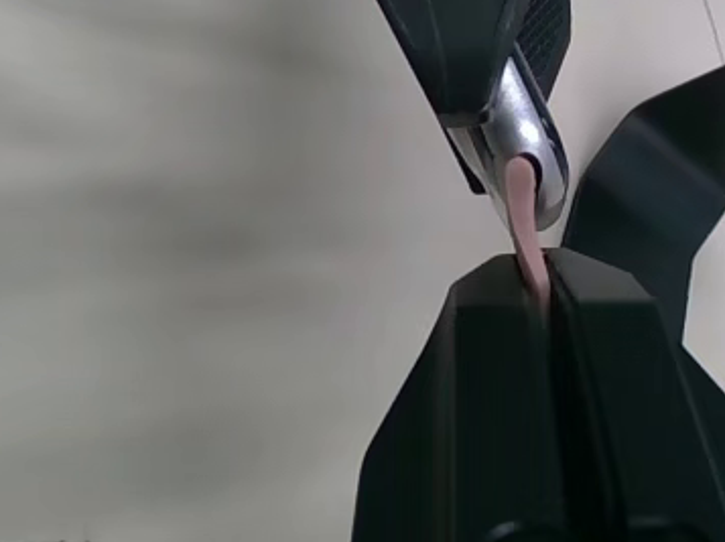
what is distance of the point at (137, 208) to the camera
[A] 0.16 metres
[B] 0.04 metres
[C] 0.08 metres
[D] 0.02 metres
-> A
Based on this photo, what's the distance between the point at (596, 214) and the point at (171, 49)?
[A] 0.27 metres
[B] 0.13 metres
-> B
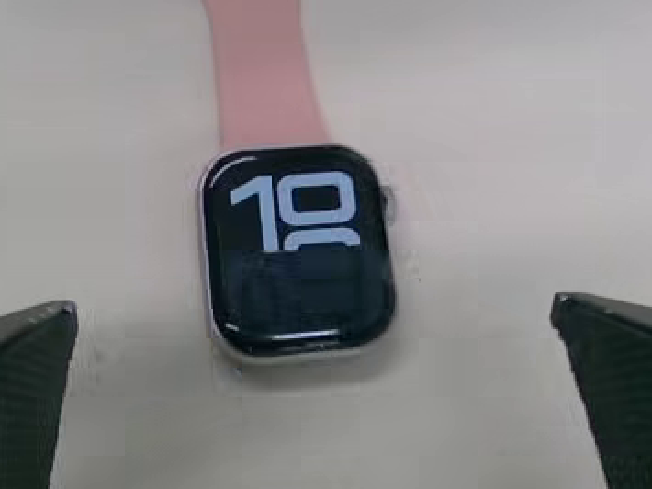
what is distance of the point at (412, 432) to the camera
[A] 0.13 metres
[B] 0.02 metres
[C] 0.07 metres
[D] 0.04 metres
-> A
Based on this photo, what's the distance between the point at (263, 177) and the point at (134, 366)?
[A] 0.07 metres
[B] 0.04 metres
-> B
